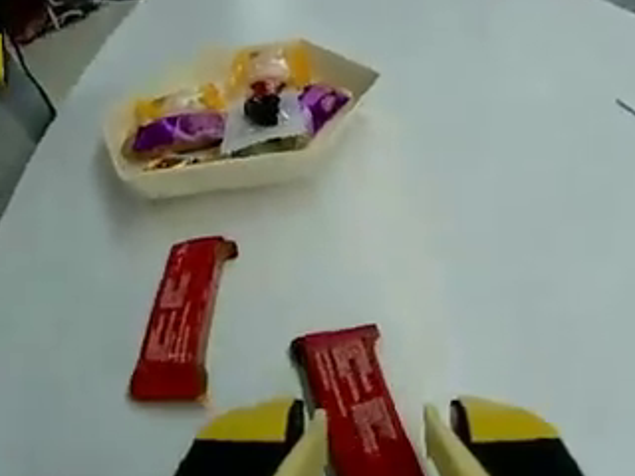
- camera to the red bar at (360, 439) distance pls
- 13.5 cm
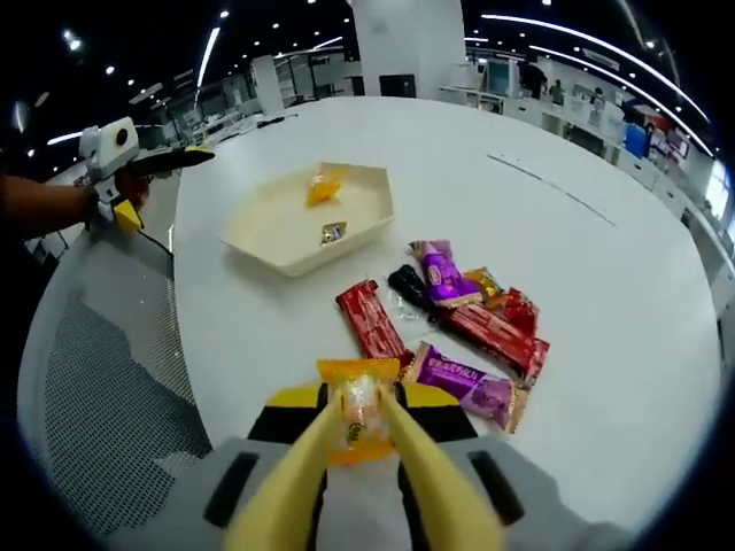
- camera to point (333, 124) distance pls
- 68.2 cm
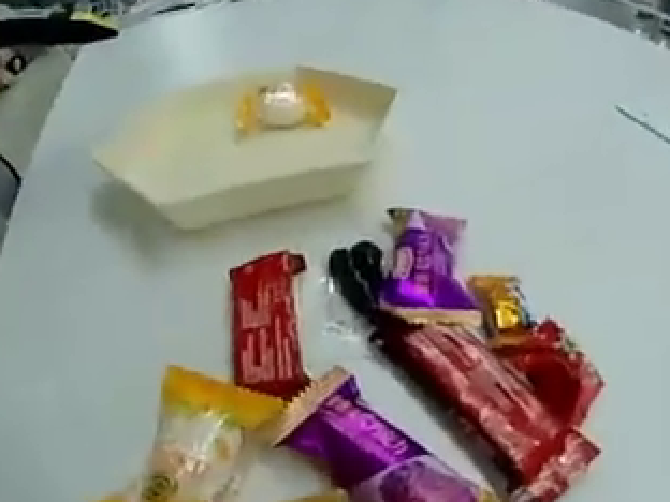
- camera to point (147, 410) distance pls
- 16.7 cm
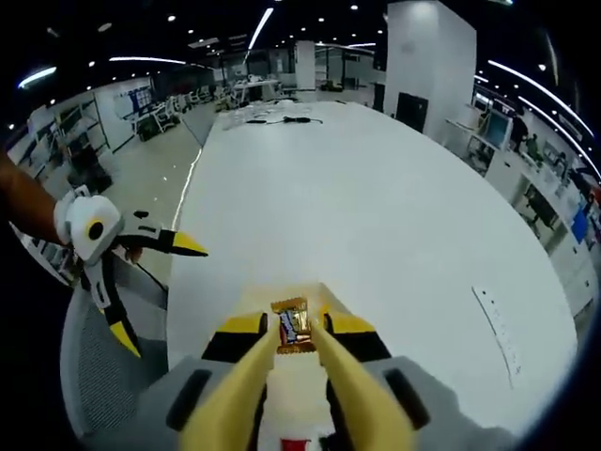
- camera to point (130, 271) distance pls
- 25.6 cm
